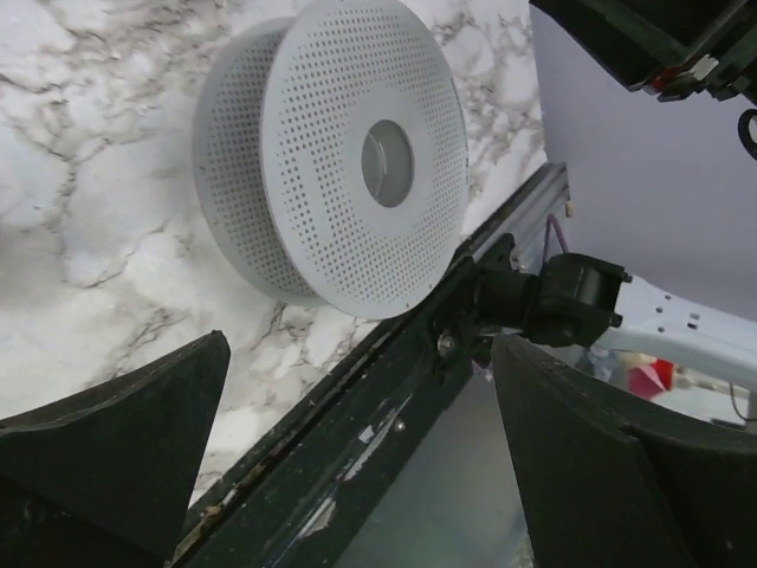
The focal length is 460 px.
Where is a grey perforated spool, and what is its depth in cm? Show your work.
Pixel: (227, 115)
Edges: (237, 38), (265, 293)
Size in the image = sqrt((265 - 237)^2 + (293 - 38)^2) = 257 px
True size ≈ 15.8 cm
Distance = focal length * true size / size in the image = 460 * 15.8 / 257 = 28.3 cm
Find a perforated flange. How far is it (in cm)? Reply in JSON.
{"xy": [363, 130], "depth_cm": 27.3}
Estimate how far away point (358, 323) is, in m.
0.39
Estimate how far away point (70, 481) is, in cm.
7.6
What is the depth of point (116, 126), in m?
0.23
